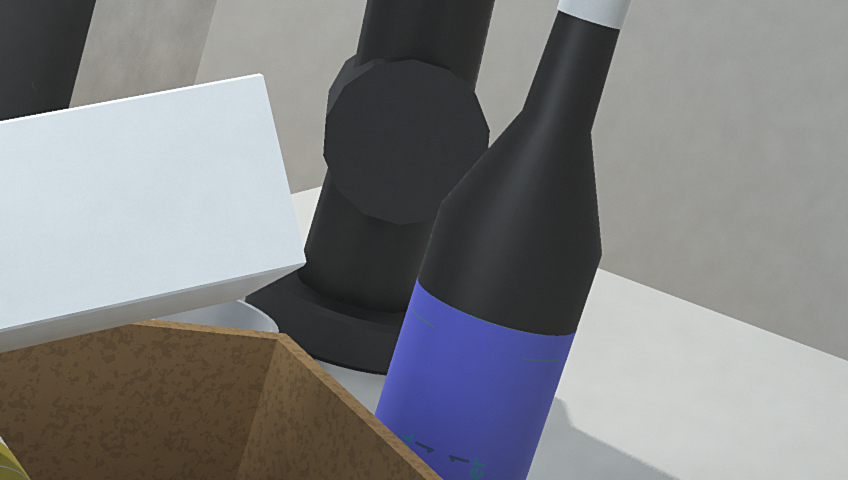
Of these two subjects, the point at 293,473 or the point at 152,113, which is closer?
the point at 152,113

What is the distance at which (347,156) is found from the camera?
1.04 m

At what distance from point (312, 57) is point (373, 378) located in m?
2.33

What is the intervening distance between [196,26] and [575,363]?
63.8cm

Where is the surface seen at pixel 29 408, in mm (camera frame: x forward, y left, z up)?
(644, 156, -67)

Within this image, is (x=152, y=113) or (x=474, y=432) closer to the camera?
(x=152, y=113)

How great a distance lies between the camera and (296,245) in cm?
44.4

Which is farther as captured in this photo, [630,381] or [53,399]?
[630,381]

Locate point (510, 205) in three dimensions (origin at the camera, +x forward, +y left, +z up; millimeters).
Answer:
(698, -37, 15)

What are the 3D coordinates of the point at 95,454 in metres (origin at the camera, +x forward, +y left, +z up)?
(0.667, 0.135, -0.088)

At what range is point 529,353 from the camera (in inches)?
27.89

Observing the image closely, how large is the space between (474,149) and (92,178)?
2.052 feet

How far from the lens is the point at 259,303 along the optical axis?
1.09 m

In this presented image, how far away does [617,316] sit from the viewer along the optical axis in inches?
56.31

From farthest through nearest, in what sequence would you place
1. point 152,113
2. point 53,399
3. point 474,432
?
point 474,432 > point 53,399 > point 152,113

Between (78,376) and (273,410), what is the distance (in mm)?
85

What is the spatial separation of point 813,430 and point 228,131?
913 millimetres

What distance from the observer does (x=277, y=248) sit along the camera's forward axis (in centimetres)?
44.3

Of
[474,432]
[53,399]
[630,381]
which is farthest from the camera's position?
[630,381]

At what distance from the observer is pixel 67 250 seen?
0.43 metres

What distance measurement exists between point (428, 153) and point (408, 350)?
33.5cm

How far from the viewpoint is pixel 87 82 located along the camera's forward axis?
1502 mm

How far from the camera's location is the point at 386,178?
104.7cm
